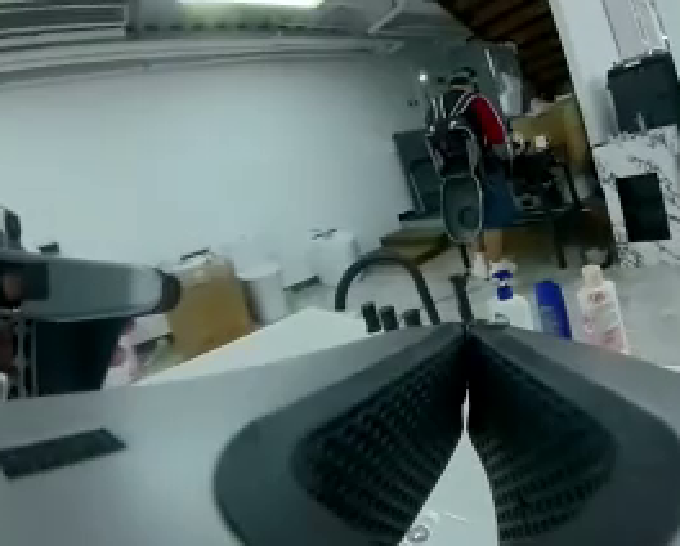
In camera coordinates, point 245,160 has a depth of 3.9 m.
The distance from the camera to point 155,34 exceeds that to point 284,341 by 1.9 m.
The estimated depth of point 176,222 from the camera is 3.8 m.
Point 467,145 appears at a camera distance of 2.3 m.
The estimated depth of point 665,225 from the camera is 1.7 m.
The vector from point 176,222 to point 622,65 has a length of 4.1 m.
Looking through the camera, point 622,65 is about 2.0 m away.
